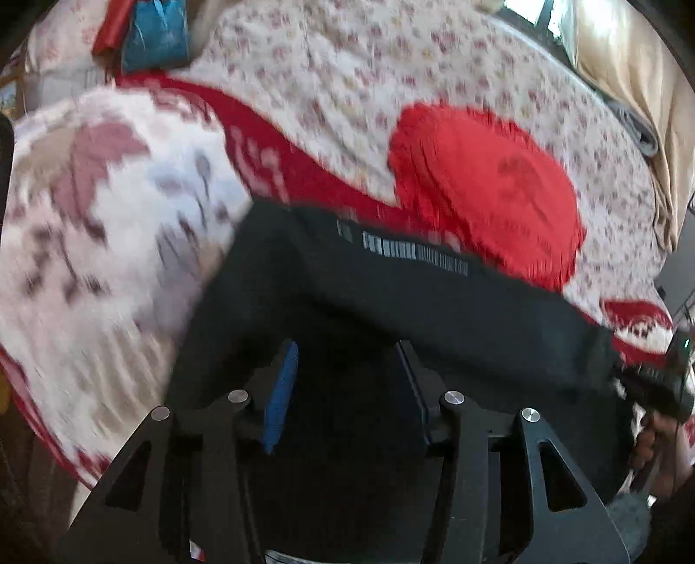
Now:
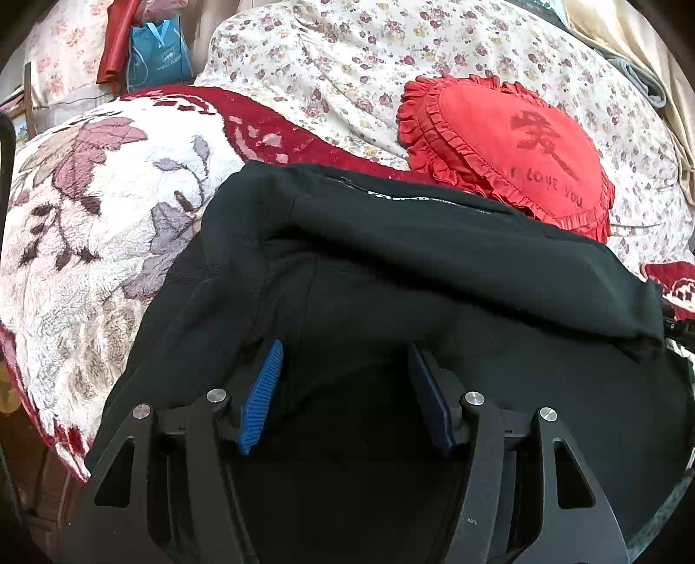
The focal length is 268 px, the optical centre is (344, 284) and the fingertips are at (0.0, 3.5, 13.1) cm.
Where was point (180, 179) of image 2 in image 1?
[183, 203]
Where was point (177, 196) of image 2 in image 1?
[180, 223]
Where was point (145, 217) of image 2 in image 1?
[151, 246]
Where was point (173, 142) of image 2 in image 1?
[176, 158]
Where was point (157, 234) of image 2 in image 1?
[164, 266]
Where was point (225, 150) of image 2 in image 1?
[226, 172]
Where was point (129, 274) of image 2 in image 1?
[141, 310]
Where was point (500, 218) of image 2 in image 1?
[475, 276]
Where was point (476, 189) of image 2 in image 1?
[456, 231]
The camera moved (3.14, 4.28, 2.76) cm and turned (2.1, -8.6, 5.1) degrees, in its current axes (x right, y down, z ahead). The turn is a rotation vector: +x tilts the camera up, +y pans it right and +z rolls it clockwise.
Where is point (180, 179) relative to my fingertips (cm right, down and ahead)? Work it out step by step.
Same point in image 1: (183, 203)
Lens distortion: too large to triangulate
Estimated depth ~ 20.3 cm
Right of the camera ~ -15.4 cm
Down from the camera ~ -9.8 cm
Offset = (right, down, depth) - fingertips = (-15.4, -9.8, 20.3) - (0.0, 3.5, 13.1) = (-15.4, -13.3, 7.2) cm
Between the fingers? no
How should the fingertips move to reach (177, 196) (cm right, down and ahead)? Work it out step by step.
Same point in image 1: (180, 223)
Lens distortion: too large to triangulate
Estimated depth ~ 19.5 cm
Right of the camera ~ -14.8 cm
Down from the camera ~ -7.8 cm
Offset = (right, down, depth) - fingertips = (-14.8, -7.8, 19.5) - (0.0, 3.5, 13.1) = (-14.8, -11.3, 6.4) cm
Between the fingers? no
